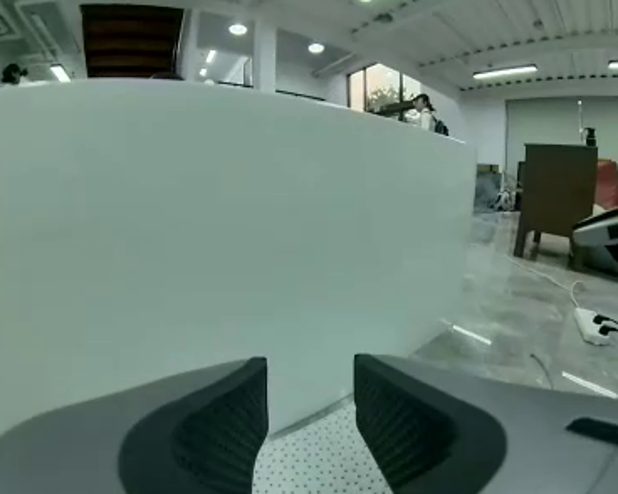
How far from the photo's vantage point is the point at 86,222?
207mm

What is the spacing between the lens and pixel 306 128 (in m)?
0.32

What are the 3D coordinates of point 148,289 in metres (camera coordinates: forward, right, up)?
(0.261, -0.184, -0.051)

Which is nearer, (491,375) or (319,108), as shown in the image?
(319,108)

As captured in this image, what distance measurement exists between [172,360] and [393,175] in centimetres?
46.3

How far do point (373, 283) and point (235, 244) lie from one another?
28.5 cm

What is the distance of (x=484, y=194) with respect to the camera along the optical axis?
16.405 ft

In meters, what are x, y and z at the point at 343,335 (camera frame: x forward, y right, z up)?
(0.467, 0.065, -0.168)

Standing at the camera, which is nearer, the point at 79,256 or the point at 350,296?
the point at 79,256

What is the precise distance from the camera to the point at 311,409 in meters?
0.47

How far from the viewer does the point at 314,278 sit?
394 mm

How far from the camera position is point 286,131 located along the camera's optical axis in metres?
0.31

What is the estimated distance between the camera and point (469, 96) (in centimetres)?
518.6

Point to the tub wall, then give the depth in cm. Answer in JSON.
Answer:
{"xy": [133, 234], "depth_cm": 23.8}

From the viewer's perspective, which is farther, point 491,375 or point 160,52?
point 160,52

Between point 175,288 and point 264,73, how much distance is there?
3.29 metres

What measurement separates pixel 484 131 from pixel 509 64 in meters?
2.23

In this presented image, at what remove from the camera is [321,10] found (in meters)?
2.69
